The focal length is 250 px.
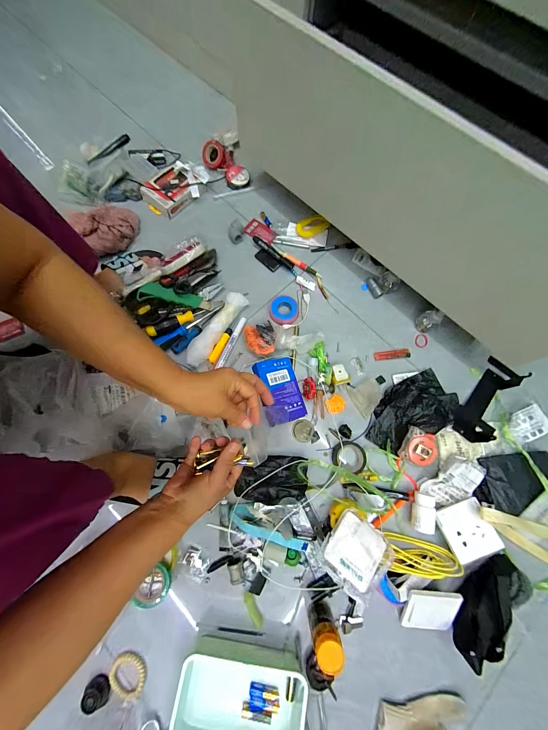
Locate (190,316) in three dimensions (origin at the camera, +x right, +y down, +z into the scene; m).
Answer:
(-0.198, -0.114, 0.589)

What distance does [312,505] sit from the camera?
0.512m

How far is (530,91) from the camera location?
19.64 inches

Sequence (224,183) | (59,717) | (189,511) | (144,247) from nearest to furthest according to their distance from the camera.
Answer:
(189,511), (59,717), (144,247), (224,183)

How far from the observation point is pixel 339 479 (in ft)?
1.661

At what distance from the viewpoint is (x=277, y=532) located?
47.1 cm

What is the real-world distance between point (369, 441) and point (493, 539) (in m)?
0.274

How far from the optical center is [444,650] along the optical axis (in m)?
0.452

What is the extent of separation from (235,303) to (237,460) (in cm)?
38.7

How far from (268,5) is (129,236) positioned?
21.50 inches

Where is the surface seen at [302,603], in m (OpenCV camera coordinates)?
(0.054, 0.450, 0.472)

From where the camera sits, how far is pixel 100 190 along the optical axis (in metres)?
0.709

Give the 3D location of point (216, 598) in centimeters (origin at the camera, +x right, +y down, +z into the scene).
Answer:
(-10.8, 44.2, 47.2)

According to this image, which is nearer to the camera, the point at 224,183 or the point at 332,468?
the point at 332,468

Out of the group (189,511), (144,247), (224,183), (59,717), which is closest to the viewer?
(189,511)

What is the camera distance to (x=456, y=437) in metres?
0.541

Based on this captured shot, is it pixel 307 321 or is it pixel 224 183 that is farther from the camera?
pixel 224 183

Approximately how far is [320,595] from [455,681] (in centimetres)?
26.9

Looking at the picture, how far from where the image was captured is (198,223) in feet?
2.359

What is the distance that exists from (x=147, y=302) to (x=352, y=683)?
842mm

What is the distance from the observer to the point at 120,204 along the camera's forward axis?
732 mm

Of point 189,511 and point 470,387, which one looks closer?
point 189,511

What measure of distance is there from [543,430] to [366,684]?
613mm
